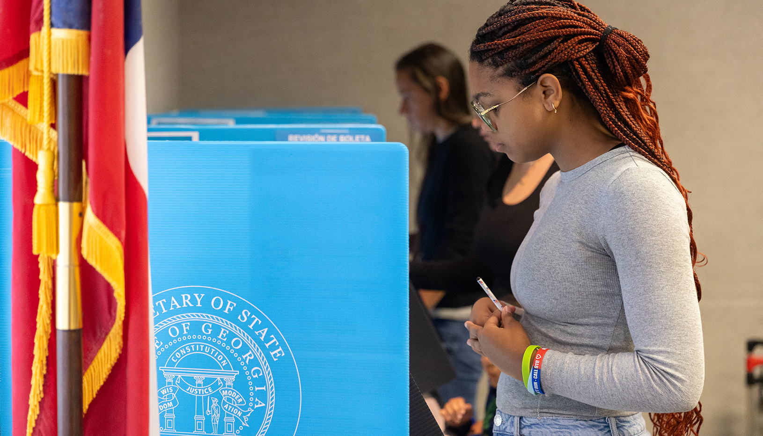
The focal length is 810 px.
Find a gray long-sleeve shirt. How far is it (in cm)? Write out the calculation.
Position in the image: (610, 296)
Edge pixels: (605, 415), (614, 149)
Apparent span = √((614 - 605)² + (415 - 149)²) = 266 px
True span ≈ 41.0 cm
Depth = focal length × true span / apparent span = 810 × 41.0 / 266 = 124.8 cm
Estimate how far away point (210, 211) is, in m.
1.449
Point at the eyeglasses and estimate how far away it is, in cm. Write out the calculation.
Position in the image: (485, 111)
Edge pixels: (479, 117), (534, 84)
Apparent span = √((534 - 479)² + (117 - 84)²) = 64 px
True span ≈ 11.1 cm
Depth = focal length × true span / apparent span = 810 × 11.1 / 64 = 140.5 cm
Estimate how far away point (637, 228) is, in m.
1.194
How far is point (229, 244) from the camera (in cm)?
145.3
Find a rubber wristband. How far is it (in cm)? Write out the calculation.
Position in the image: (537, 371)
Edge pixels: (534, 394), (540, 348)
Apparent span = √((540 - 534)² + (394 - 348)²) = 46 px
True span ≈ 7.3 cm
Depth = focal length × true span / apparent span = 810 × 7.3 / 46 = 128.5 cm
